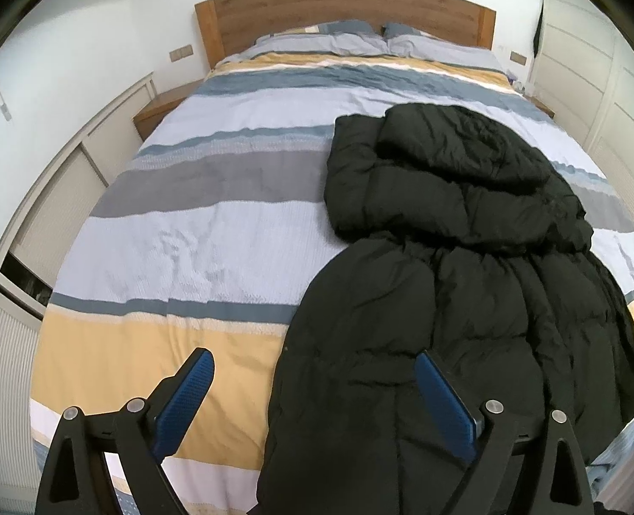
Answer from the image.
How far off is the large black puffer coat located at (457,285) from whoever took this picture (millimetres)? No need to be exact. I'd estimate 237mm.
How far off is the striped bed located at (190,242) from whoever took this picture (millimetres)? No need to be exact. I'd estimate 359mm.
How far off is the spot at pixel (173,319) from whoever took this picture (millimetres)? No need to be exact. I'd estimate 288mm.
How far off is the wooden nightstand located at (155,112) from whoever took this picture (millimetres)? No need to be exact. I'd estimate 1169mm.
